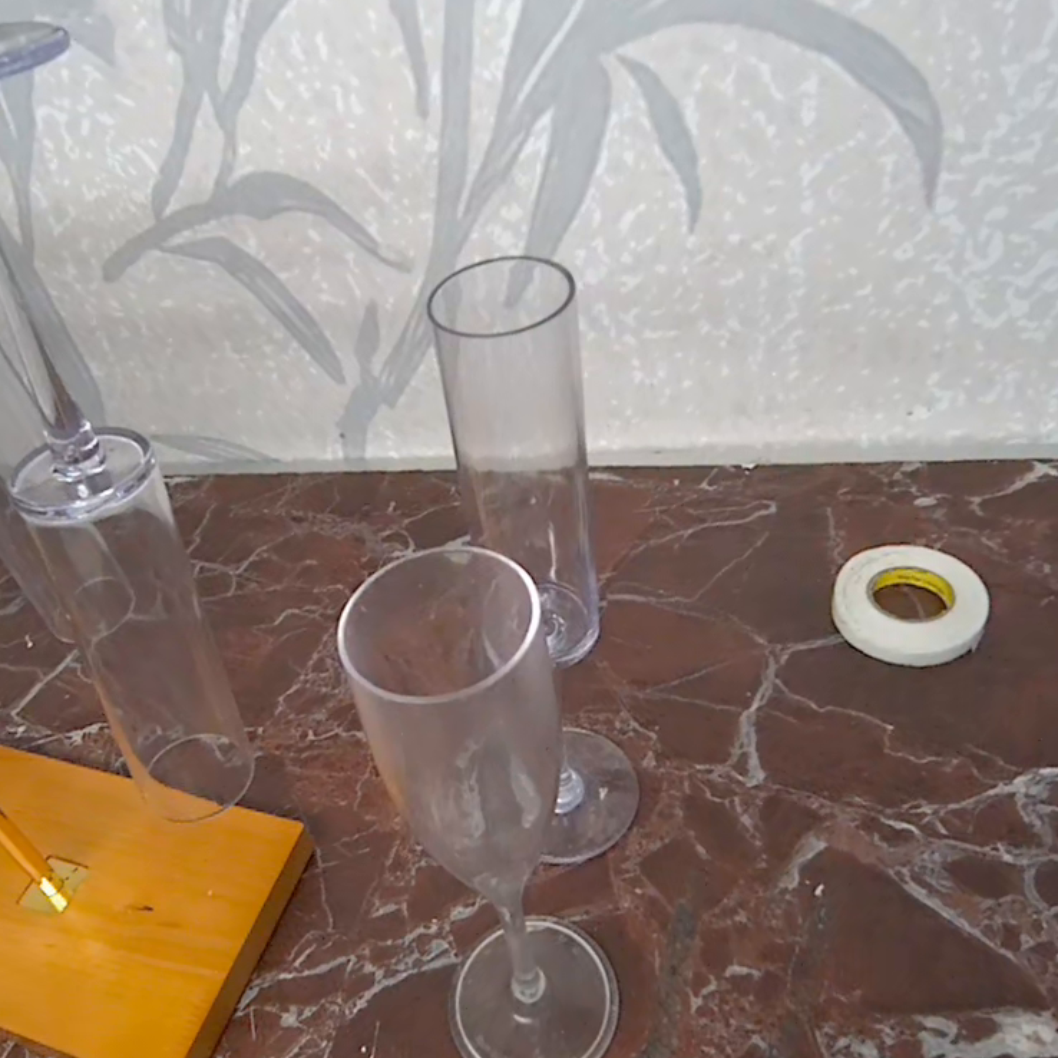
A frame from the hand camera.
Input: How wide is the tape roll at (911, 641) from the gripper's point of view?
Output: Around 7.6cm, I'd say.
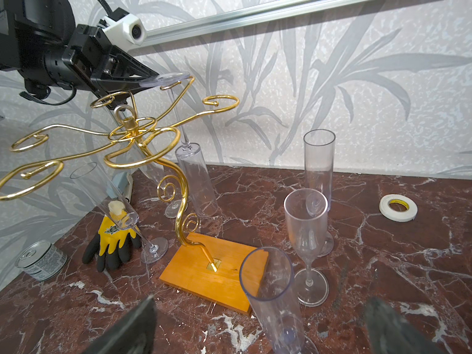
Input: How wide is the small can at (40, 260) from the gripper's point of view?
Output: Around 9.5cm, I'd say.
